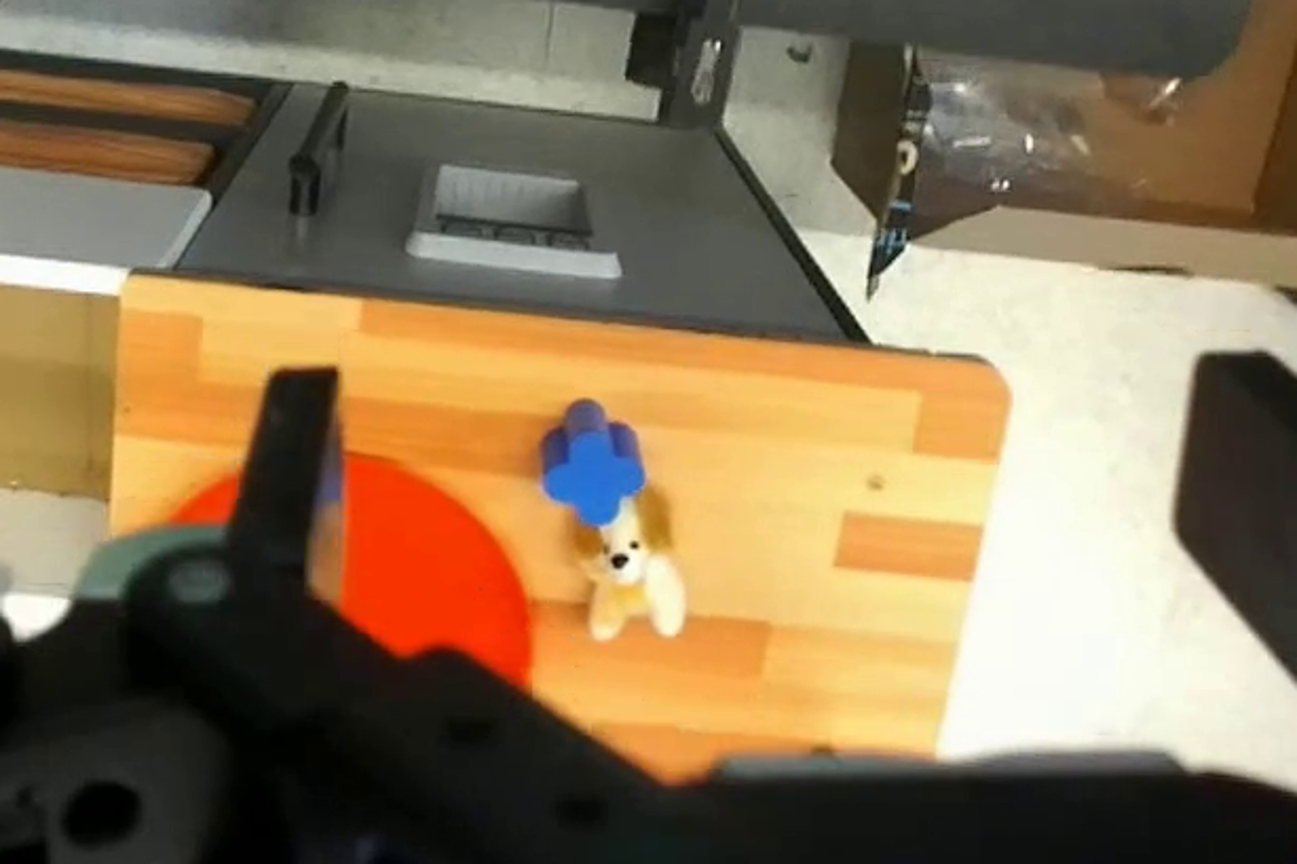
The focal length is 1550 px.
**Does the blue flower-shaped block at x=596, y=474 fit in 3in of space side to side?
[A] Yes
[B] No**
A

